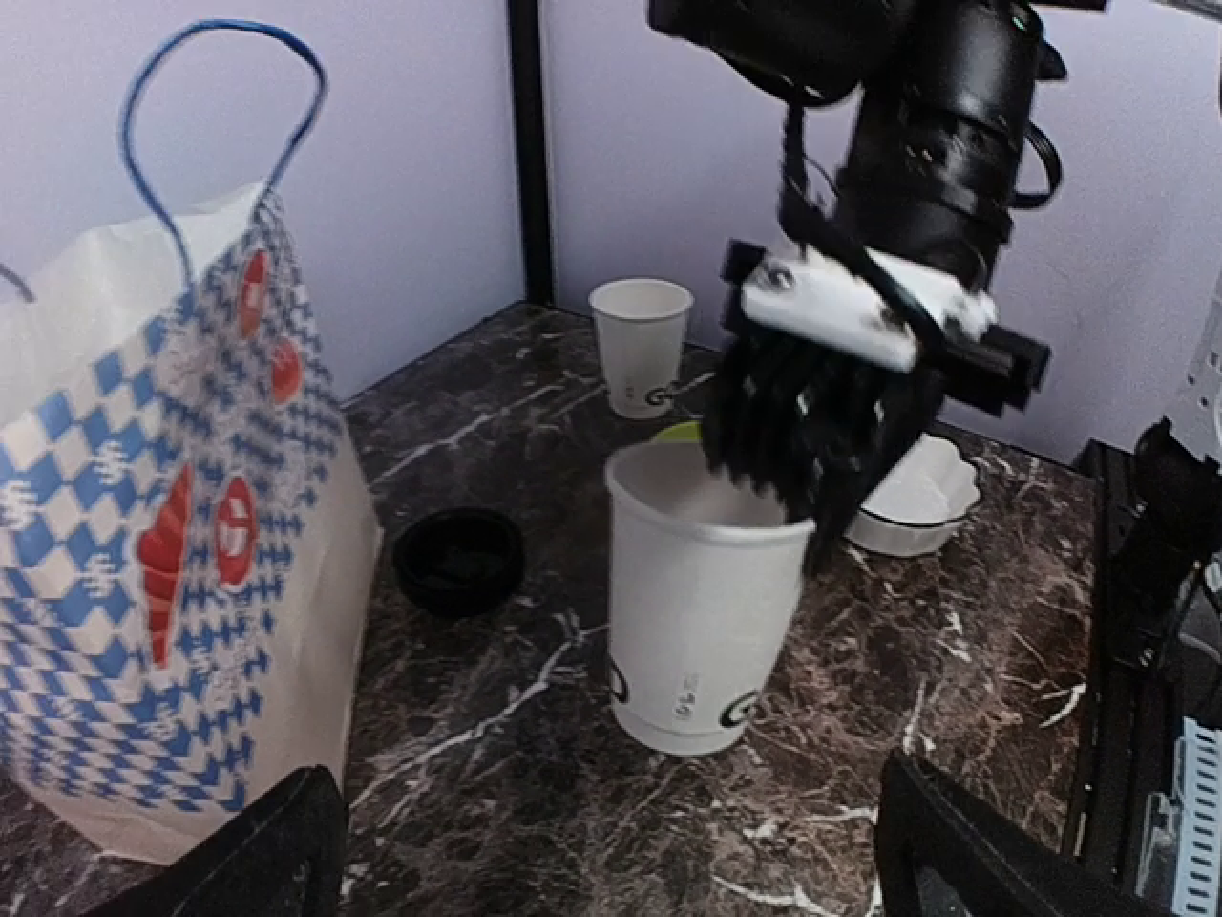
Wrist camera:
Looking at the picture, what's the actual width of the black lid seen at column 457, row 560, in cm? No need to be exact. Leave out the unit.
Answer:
9
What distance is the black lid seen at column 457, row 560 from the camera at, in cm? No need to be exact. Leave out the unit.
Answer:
44
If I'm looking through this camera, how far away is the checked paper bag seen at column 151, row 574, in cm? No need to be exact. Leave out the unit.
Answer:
18
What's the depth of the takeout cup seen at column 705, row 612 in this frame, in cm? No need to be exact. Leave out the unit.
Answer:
22
